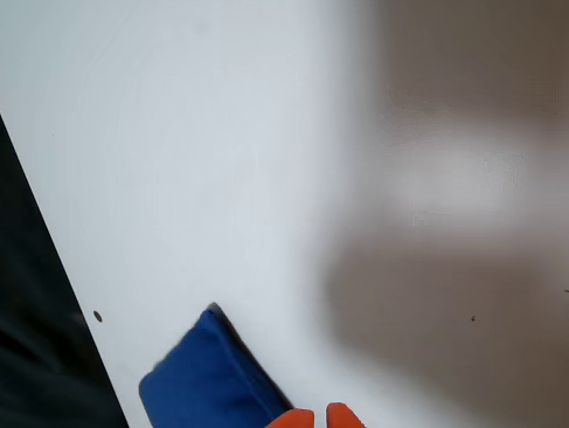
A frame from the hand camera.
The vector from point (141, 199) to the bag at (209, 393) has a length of 87 mm.
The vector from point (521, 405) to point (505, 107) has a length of 74 mm.
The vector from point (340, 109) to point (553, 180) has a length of 48 mm.
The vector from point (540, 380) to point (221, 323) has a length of 108 mm.
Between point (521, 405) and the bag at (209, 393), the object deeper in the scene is the bag at (209, 393).
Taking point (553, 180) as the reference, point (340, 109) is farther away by 20 mm.
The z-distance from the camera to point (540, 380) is 95 mm.
